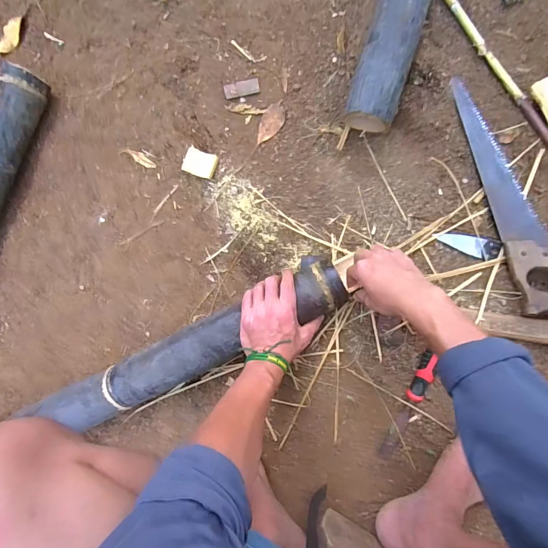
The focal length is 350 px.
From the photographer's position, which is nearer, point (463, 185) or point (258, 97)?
point (463, 185)

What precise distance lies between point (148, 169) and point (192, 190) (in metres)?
0.094

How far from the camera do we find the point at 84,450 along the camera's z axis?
318 mm

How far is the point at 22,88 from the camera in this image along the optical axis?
0.634 metres

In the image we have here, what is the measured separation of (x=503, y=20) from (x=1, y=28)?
37.58 inches

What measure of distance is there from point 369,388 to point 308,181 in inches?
14.76

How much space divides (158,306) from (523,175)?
2.147ft

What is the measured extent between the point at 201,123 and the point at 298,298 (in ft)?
1.279

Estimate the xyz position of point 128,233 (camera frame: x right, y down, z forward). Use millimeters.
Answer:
(-278, -76, 672)

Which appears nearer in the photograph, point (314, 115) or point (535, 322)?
point (535, 322)

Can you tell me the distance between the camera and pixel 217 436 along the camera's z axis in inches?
13.61

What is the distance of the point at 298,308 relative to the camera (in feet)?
1.776

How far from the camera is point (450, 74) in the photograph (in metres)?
0.597

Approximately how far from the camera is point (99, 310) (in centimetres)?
68.1

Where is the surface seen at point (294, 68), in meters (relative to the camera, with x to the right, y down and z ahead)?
(0.039, -0.382, 0.655)

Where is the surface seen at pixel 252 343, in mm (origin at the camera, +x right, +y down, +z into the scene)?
(-32, 104, 530)

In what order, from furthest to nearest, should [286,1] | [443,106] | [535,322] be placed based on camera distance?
[286,1] → [443,106] → [535,322]

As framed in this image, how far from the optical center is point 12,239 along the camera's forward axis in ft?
2.273

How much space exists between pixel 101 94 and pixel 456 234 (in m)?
0.702

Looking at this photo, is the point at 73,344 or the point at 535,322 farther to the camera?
the point at 73,344

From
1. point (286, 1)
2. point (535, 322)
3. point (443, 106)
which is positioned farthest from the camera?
point (286, 1)

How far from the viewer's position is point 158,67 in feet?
2.227

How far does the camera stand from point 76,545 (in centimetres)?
27.1
